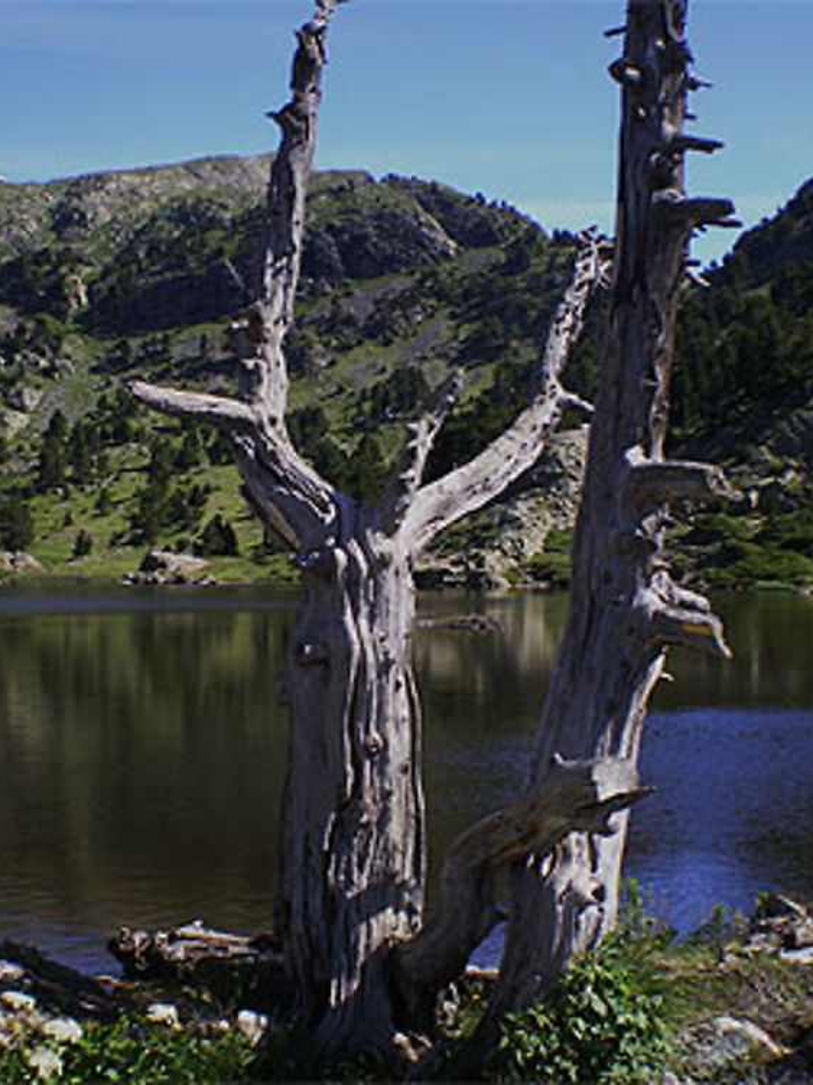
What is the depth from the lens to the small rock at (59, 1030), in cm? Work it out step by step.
Opposite edges: (40, 1030), (83, 1030)
Real span parallel to the image plane ~ 35.5 cm
Span in the image = 83 - 40 = 43 px
Focal length ~ 1390 px
Distance = focal length * real span / span in the image = 1390 * 35.5 / 43 = 1147.6 cm
